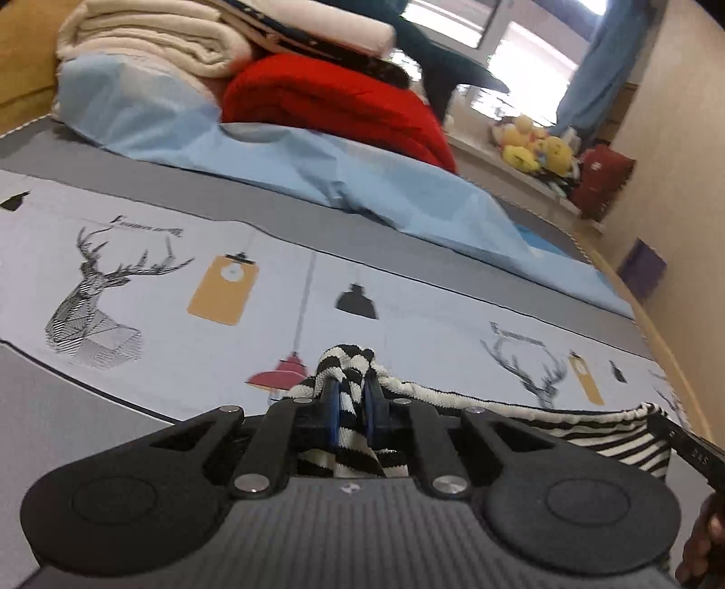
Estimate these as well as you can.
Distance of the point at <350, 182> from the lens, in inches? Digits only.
24.2
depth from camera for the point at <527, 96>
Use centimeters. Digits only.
158.8
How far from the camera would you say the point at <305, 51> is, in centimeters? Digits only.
59.7
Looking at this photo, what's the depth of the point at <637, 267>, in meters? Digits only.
1.035
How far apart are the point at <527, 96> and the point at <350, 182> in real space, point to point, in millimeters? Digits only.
1809
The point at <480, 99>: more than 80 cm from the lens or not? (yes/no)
Yes
